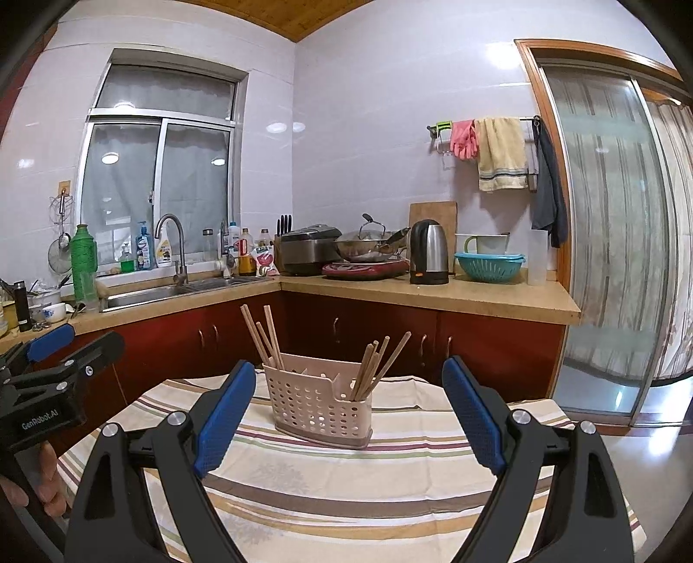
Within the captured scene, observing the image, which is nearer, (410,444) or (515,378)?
(410,444)

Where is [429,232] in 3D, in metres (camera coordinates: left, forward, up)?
(-0.286, 0.889, 0.209)

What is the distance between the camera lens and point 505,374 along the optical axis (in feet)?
2.097

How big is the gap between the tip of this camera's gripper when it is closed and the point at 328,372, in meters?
0.350

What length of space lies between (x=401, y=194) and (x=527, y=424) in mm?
1432

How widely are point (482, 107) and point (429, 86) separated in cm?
33.9

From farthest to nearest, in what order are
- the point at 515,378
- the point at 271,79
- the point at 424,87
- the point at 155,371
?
the point at 271,79 → the point at 424,87 → the point at 155,371 → the point at 515,378

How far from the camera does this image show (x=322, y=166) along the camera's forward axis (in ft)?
5.492

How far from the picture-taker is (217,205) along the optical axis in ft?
5.284

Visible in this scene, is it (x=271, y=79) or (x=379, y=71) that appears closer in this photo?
(x=379, y=71)

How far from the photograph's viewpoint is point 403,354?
840 mm

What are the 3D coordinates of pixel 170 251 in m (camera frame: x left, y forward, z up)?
(1.019, 1.270, 0.235)

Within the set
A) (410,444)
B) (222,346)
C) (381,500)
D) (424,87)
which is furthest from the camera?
(424,87)

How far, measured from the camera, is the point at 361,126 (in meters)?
1.427

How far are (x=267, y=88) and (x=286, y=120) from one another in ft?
1.091

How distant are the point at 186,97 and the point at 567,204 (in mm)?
2393

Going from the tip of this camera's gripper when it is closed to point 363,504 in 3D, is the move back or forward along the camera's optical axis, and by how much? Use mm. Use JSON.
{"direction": "forward", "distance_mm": 159}

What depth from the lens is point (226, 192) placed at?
1.646 meters

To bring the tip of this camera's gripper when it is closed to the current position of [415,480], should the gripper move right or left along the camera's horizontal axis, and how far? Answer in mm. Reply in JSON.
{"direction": "right", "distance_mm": 102}

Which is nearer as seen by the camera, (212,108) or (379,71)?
(379,71)

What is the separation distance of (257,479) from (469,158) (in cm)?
130.5

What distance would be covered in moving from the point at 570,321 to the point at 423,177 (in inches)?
40.75

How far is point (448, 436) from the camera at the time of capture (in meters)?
0.417

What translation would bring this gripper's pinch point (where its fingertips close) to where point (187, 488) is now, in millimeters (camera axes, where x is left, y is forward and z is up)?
(44, -83, -16)

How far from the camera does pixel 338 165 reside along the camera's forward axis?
1.591m

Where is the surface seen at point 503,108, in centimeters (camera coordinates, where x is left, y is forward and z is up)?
(-76.0, 89.6, 89.4)

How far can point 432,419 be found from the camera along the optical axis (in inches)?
18.63
